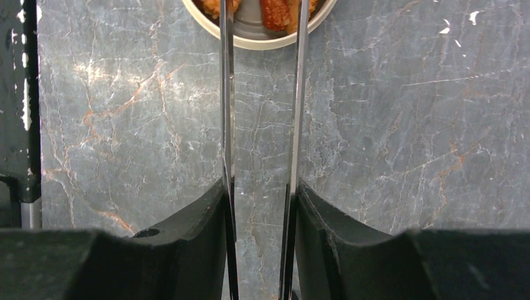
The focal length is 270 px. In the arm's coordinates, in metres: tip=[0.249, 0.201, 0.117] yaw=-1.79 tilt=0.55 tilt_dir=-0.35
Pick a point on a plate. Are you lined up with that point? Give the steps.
Plate: at (254, 37)
Where the gripper would land: (252, 129)
Error right in the picture ≈ 0.001 m
Error up in the picture ≈ 0.078 m
Picture right, in the arm's axes = (cos(yaw), sin(yaw)) = (cos(-1.79), sin(-1.79)) = (-0.217, -0.976)
Picture up, in the arm's axes = (-sin(yaw), cos(yaw)) = (0.976, -0.217)
Move = error right * picture right + error up * picture up = 0.001 * (-0.217, -0.976) + 0.078 * (0.976, -0.217) = (0.076, -0.018) m
New position = tip + move = (0.249, 0.201) + (0.076, -0.018) = (0.325, 0.183) m
Distance to move = sqrt(0.076^2 + (-0.018)^2) = 0.078 m
Lined up (within 0.02 m)? 0.078 >= 0.02, so no
